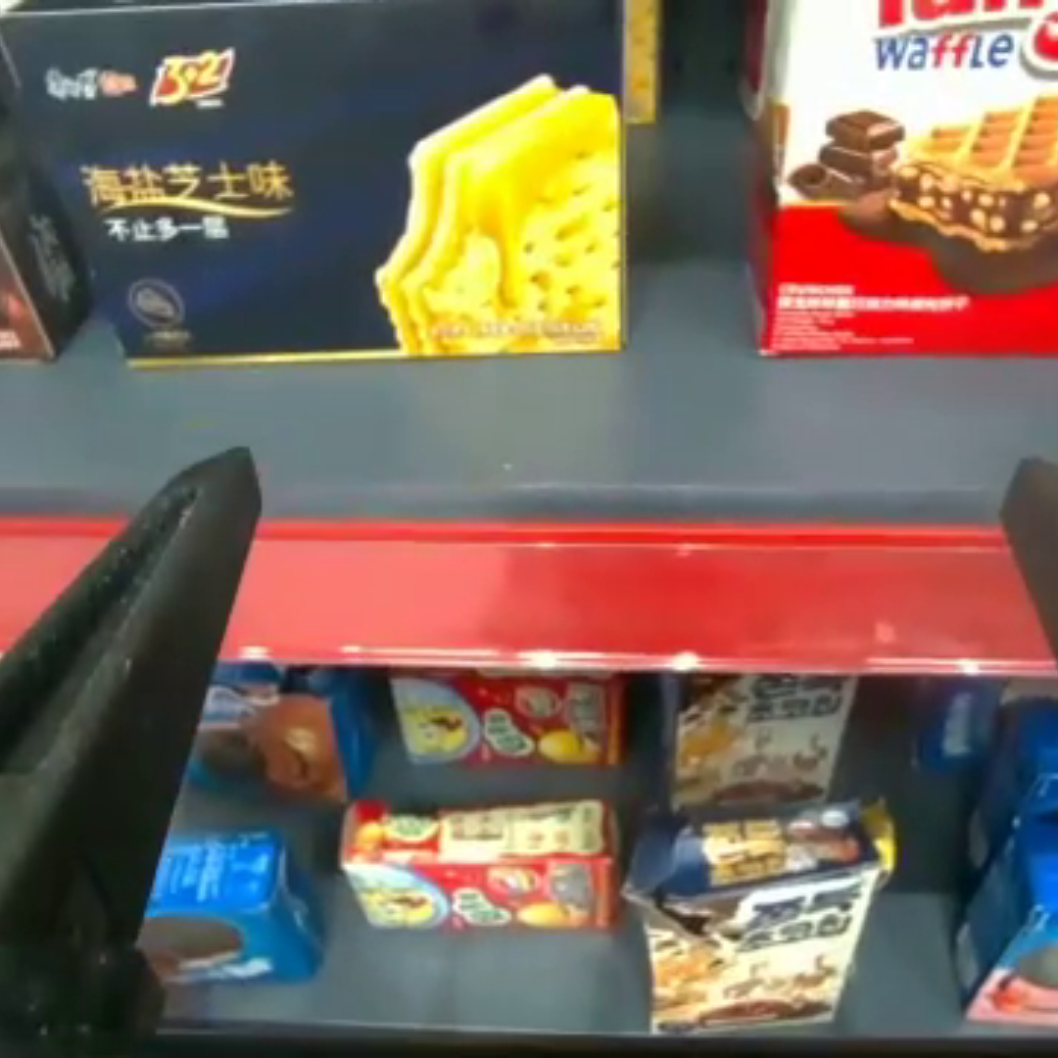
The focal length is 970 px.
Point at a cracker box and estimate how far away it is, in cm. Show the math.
Position in the image: (336, 160)
Opposite edges: (54, 182), (621, 182)
Span in pixels = 621 − 54 = 567 px
Actual span ≈ 15.6 cm
Distance = focal length × actual span ÷ span in pixels = 970 × 15.6 ÷ 567 = 26.7 cm
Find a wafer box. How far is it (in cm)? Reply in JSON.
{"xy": [962, 116], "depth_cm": 24.4}
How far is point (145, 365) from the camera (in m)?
0.305
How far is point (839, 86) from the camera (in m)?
0.240
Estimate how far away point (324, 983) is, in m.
0.569
